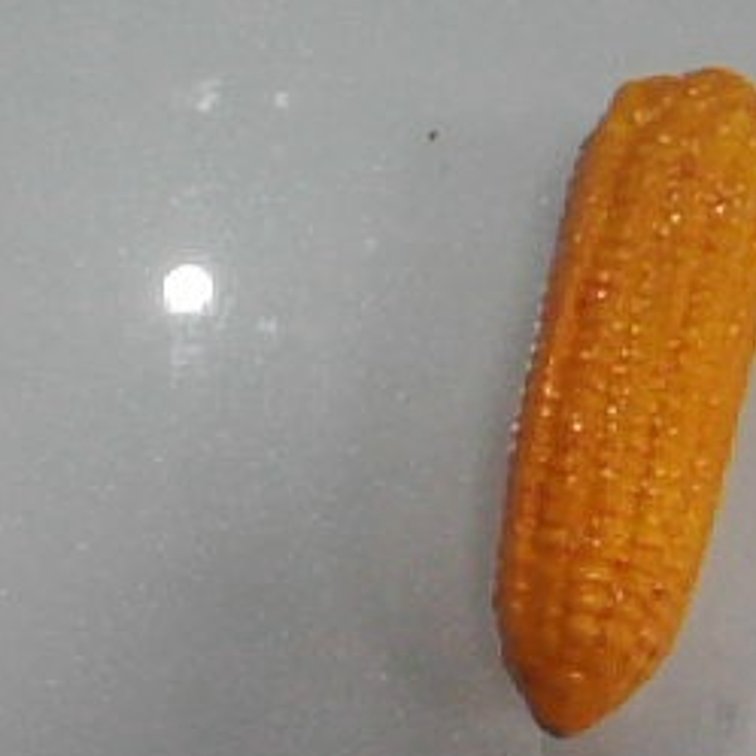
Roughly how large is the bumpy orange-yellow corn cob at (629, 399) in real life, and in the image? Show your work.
Real span ≈ 13.5 cm
Edges: (543, 724), (718, 69)
Span in the image = sqrt((718 - 543)^2 + (724 - 69)^2) = 678 px
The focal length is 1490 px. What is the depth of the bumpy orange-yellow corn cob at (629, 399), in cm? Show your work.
Depth = focal length * real span / span in the image = 1490 * 13.5 / 678 = 29.7 cm
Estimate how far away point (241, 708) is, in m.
0.311
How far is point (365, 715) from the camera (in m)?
0.308
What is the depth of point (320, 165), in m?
0.352
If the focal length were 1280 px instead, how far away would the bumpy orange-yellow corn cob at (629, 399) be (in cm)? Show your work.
Depth = focal length * real span / span in the image = 1280 * 13.5 / 678 = 25.5 cm
